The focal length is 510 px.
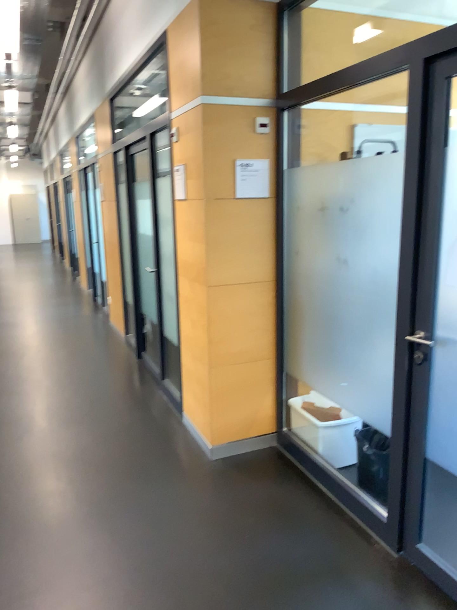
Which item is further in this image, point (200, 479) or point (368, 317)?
point (200, 479)

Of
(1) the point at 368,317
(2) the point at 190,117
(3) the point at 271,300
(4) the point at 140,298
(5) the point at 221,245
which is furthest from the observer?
(4) the point at 140,298

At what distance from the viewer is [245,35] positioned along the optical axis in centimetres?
276

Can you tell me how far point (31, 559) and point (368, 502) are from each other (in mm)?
1555

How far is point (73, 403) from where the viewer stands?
403 centimetres

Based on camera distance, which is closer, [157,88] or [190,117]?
[190,117]

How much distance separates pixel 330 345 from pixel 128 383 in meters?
2.38

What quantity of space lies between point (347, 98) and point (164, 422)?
8.22ft

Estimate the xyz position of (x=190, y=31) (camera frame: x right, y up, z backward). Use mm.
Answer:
(-195, 1403, -2660)

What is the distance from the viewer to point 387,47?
10.1ft

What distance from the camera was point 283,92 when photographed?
105 inches

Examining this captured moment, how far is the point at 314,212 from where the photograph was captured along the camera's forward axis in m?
2.85

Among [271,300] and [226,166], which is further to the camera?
[271,300]

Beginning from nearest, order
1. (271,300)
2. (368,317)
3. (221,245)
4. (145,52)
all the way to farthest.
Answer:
(368,317), (221,245), (271,300), (145,52)

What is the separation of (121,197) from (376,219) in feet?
10.4

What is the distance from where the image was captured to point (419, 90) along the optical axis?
188 cm

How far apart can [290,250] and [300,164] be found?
517mm

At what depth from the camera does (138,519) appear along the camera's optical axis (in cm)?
255

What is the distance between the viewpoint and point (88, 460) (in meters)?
3.15

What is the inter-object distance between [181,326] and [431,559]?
1.77 m

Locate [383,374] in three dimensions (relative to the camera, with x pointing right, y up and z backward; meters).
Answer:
(0.68, -0.33, -2.20)

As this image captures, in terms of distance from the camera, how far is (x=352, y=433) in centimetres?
289

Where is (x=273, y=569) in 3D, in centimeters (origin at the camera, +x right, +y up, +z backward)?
(20, -118, -220)
